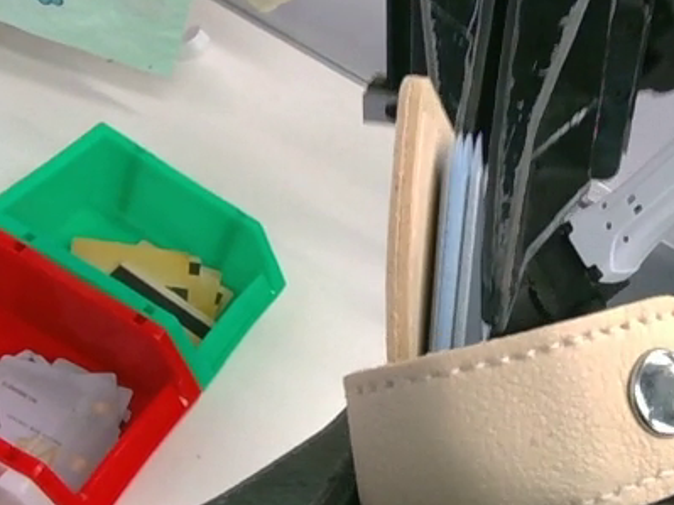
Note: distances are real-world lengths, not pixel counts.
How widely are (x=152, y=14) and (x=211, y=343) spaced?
27.2cm

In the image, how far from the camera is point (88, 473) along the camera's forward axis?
514 millimetres

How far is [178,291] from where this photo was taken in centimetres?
61.8

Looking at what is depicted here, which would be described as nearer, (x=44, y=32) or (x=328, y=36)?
(x=44, y=32)

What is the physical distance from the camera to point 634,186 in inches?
21.92

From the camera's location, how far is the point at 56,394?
540mm

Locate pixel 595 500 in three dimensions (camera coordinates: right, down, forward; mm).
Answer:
(27, 27, 74)

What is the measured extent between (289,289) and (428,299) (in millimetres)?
568

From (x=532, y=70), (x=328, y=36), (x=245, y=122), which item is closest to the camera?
(x=532, y=70)

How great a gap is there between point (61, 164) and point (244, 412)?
22.2 centimetres

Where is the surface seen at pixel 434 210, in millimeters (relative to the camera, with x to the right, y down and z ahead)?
(14, -6, 106)

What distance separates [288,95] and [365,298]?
0.254m

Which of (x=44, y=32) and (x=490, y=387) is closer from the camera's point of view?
(x=490, y=387)

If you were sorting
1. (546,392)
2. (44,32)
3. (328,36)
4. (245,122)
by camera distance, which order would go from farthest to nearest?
(328,36)
(245,122)
(44,32)
(546,392)

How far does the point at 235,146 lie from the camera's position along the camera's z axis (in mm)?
744

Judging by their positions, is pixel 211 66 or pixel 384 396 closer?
pixel 384 396

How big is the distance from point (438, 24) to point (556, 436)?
110mm

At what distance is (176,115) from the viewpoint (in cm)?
74.1

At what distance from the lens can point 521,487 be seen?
7.5 cm

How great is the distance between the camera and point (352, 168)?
0.782 metres

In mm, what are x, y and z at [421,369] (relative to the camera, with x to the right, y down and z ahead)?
(10, 13, 82)

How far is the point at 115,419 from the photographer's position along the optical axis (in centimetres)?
54.1
